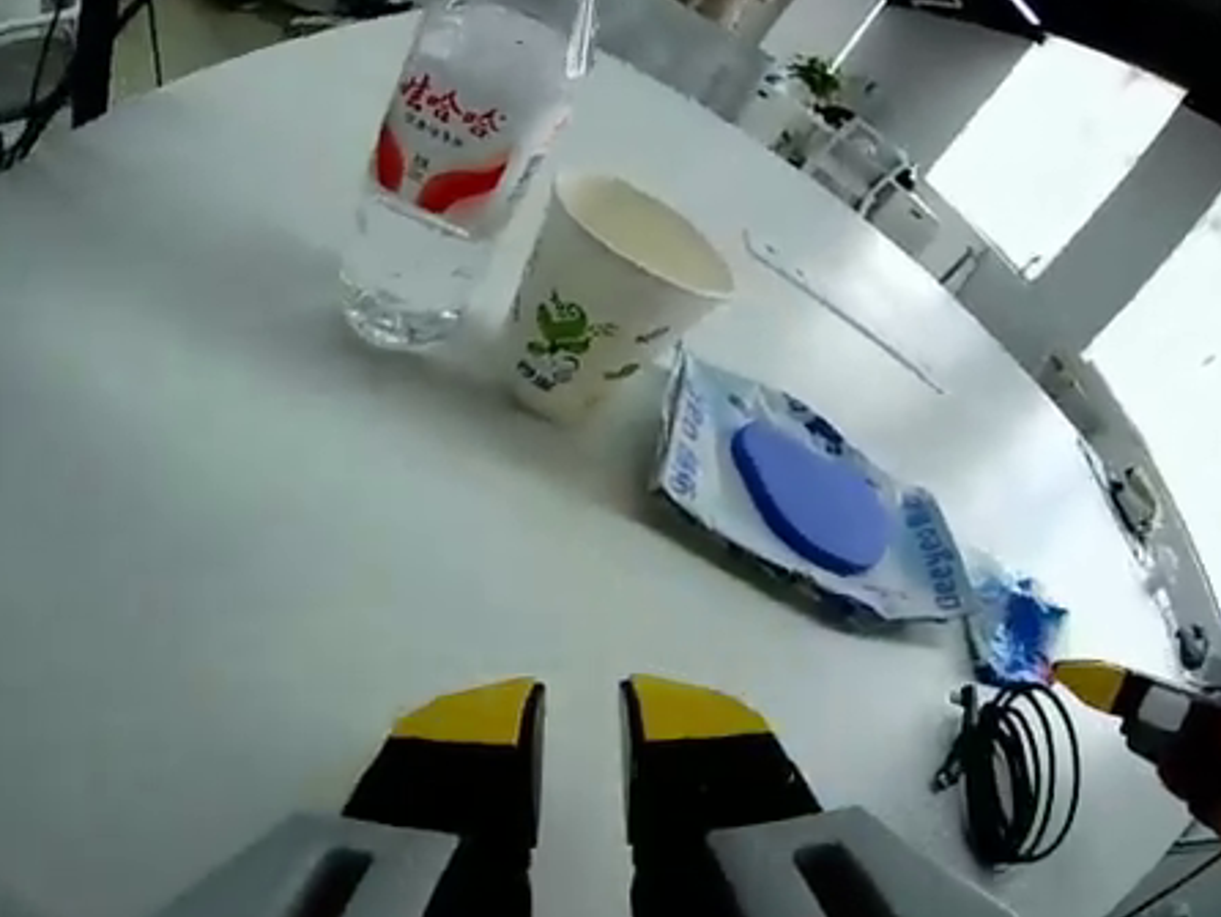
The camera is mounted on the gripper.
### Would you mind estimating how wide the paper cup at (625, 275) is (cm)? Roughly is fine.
approx. 6cm

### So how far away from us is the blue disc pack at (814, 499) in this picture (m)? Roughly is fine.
approx. 0.27m

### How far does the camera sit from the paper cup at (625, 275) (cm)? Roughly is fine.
approx. 18cm

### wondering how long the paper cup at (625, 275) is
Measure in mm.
approx. 90mm

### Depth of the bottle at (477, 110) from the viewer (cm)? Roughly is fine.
approx. 14cm

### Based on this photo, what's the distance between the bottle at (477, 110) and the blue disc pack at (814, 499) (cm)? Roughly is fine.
approx. 23cm

